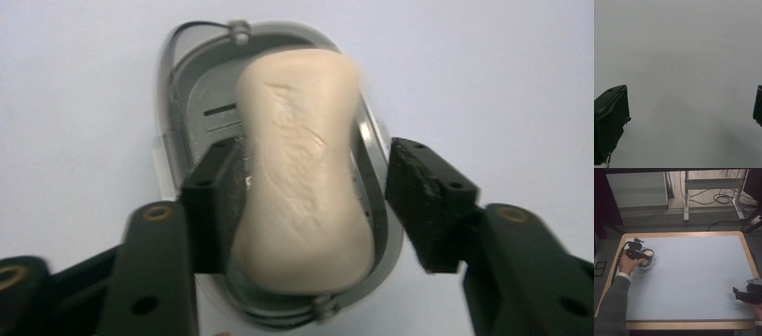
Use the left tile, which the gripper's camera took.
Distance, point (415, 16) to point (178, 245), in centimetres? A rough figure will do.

~20 cm

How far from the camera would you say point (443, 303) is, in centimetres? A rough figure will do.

~16 cm

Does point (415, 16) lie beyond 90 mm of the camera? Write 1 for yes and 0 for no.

1

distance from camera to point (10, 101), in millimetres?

~159 mm

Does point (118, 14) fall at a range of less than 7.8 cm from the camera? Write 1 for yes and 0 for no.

0

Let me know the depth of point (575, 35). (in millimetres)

~201 mm

